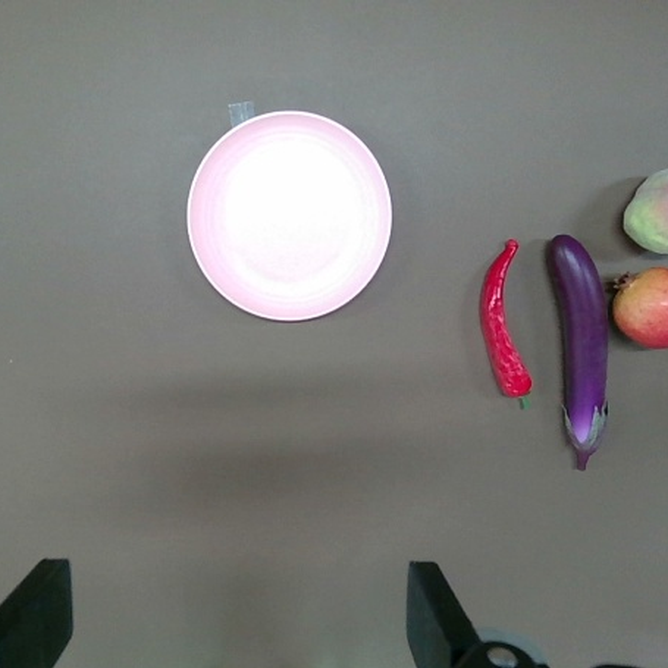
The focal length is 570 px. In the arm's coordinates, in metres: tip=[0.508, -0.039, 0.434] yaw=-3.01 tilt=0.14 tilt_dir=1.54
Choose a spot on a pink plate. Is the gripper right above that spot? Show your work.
Pink plate: at (291, 197)
Where the gripper would land: (276, 325)
Error right in the picture ~ 0.018 m
Error up in the picture ~ 0.126 m
Picture right, in the arm's axes = (cos(yaw), sin(yaw)) = (cos(-3.01), sin(-3.01)) = (-0.991, -0.131)
Picture up, in the arm's axes = (-sin(yaw), cos(yaw)) = (0.131, -0.991)
Move = error right * picture right + error up * picture up = 0.018 * (-0.991, -0.131) + 0.126 * (0.131, -0.991) = (-0.001, -0.127) m
New position = tip + move = (0.508, -0.039) + (-0.001, -0.127) = (0.507, -0.166) m
Distance to move = sqrt((-0.001)**2 + (-0.127)**2) = 0.127 m
Lined up (within 0.02 m)? 0.127 >= 0.02, so no
